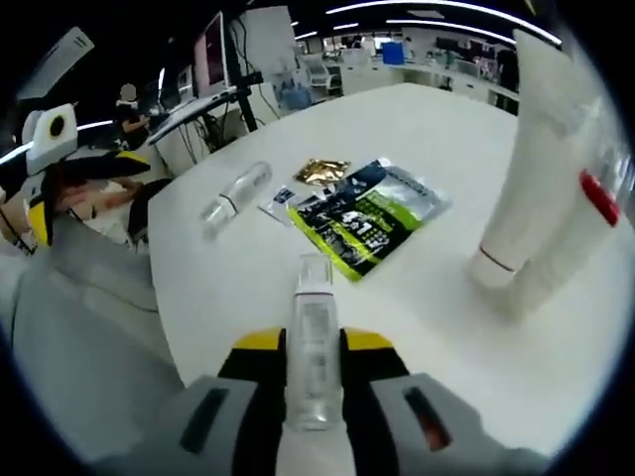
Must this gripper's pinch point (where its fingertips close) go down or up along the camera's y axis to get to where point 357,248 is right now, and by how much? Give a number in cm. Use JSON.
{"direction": "up", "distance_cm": 4.5}

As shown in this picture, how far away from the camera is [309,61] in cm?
245.1

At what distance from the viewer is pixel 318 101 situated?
9.483 ft

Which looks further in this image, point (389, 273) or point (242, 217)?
point (242, 217)

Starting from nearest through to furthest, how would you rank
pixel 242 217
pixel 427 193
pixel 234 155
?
1. pixel 427 193
2. pixel 242 217
3. pixel 234 155

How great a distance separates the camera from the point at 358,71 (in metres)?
1.99

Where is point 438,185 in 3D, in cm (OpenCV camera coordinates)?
(15.3, -6.4, 22.3)

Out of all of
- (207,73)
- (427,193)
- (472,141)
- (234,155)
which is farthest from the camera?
(207,73)

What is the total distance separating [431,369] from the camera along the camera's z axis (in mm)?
107

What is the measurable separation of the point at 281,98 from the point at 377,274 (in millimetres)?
3793

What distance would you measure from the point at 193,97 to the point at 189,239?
127.5 cm

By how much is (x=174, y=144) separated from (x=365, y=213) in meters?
1.87

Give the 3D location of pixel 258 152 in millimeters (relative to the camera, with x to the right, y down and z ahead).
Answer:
(-113, -167, 377)

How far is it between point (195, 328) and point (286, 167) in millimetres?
256

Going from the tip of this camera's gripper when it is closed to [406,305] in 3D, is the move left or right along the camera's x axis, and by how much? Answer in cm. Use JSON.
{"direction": "right", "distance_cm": 5.8}

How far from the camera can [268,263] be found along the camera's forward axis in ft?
0.64

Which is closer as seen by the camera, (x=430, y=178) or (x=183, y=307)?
(x=183, y=307)

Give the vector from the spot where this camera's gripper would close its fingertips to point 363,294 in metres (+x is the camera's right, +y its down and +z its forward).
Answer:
(0.027, -0.010, 0.030)

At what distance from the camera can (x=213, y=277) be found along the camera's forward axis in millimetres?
196

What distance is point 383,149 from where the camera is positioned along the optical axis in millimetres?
298

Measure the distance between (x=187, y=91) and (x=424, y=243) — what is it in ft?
5.03

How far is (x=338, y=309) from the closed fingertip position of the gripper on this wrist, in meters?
0.03

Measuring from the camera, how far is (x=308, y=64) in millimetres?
2495

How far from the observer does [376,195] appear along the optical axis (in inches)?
8.83

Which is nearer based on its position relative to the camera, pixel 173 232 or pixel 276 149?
pixel 173 232

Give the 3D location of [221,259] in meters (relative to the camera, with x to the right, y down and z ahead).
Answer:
(-0.102, 0.025, 0.210)

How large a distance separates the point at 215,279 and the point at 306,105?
11.464 feet
